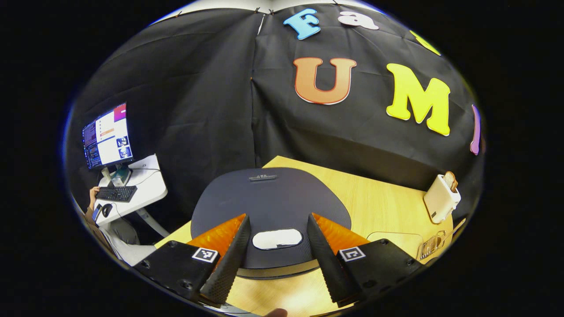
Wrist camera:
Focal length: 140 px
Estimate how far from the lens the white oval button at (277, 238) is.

~0.130 m

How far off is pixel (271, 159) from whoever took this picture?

~0.864 m

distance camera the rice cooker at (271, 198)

~0.198 m

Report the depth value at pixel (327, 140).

~0.620 m

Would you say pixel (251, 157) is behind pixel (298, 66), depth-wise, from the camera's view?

Yes

